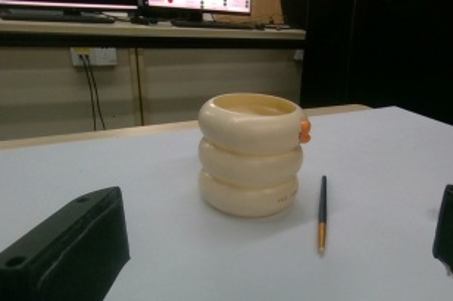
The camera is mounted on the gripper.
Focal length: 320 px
teleop here, will the cream holder seen at (x=253, y=125) fit between the pads at 2 in open? Answer yes or no. no
How far does the cream holder seen at (x=253, y=125) sit from the pen seen at (x=322, y=187)? 5.5 in
Quick one: depth of the pen? 14.2 in
What's the depth to the cream holder seen at (x=253, y=125)? 10.2 in
